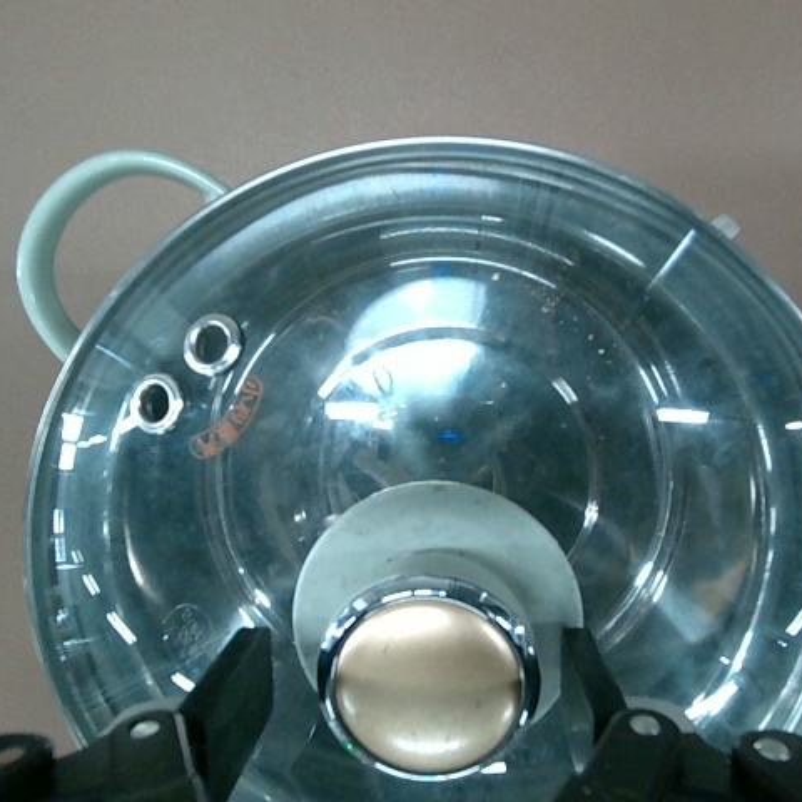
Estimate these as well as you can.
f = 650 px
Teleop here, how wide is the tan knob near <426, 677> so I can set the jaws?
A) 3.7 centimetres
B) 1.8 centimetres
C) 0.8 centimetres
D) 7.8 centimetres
A) 3.7 centimetres
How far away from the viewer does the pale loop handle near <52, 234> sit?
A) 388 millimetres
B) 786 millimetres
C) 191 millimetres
C) 191 millimetres
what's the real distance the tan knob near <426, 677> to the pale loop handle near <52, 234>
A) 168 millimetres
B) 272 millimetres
A) 168 millimetres
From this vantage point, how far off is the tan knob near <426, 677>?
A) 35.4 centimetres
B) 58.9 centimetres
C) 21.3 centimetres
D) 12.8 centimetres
D) 12.8 centimetres
